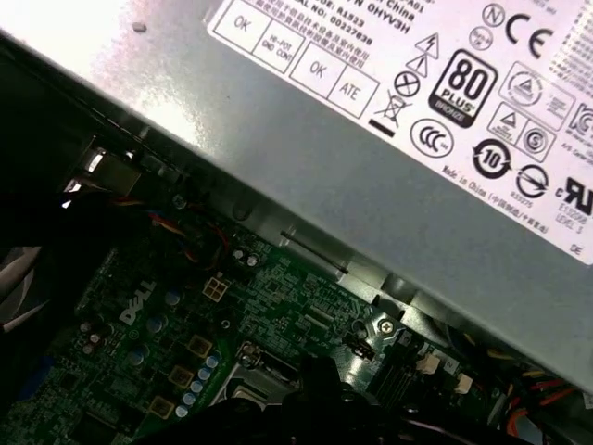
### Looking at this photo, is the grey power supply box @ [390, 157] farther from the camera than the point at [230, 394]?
No.

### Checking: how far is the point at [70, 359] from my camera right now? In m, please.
0.194

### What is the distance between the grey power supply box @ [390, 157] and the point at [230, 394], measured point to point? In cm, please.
17.3

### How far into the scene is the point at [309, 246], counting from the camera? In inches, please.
8.2

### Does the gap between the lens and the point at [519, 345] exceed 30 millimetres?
Yes.

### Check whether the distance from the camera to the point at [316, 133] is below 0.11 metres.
Yes.

